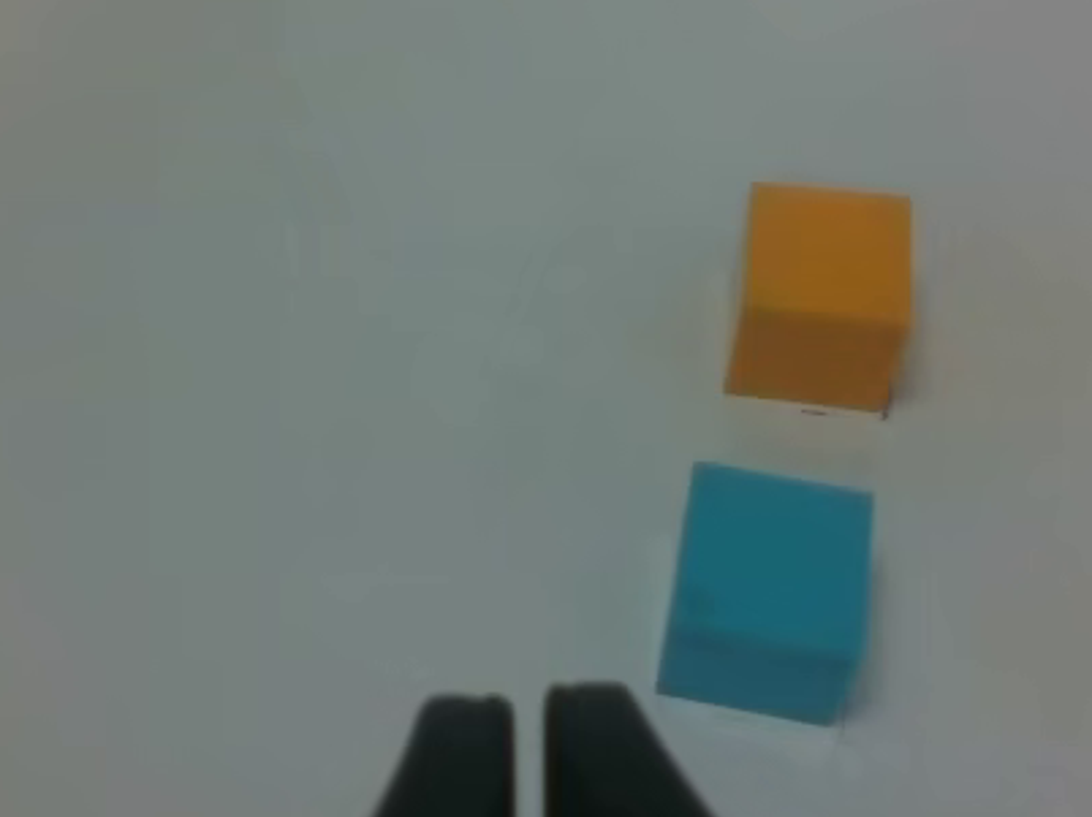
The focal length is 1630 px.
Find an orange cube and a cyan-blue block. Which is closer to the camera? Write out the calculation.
Orange cube: at (824, 313), depth ≈ 39.2 cm
Cyan-blue block: at (770, 606), depth ≈ 35.0 cm
Comparison: 35.0 < 39.2
Closer: cyan-blue block
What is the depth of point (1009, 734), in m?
0.370
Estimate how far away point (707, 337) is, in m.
0.434
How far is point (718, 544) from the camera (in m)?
0.358
